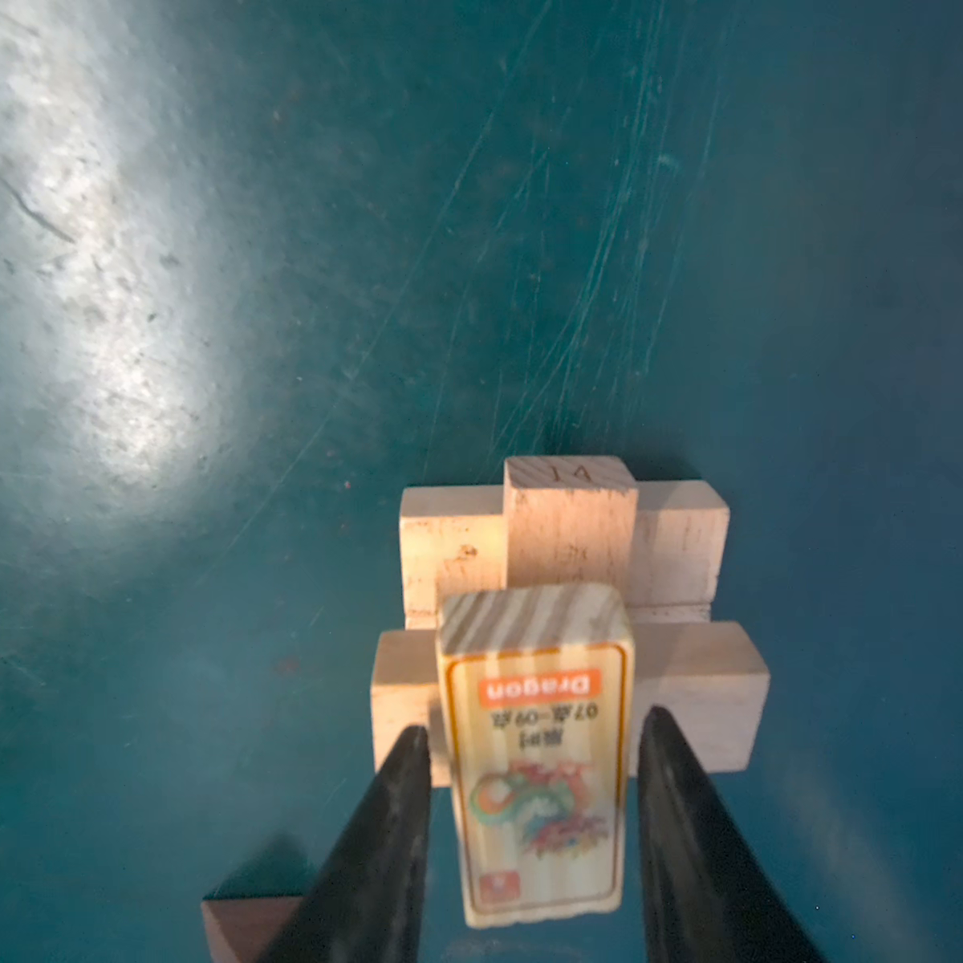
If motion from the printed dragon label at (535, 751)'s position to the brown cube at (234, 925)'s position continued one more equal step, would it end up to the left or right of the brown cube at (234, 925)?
left

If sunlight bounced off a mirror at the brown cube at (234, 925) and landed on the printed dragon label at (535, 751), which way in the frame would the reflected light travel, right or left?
right

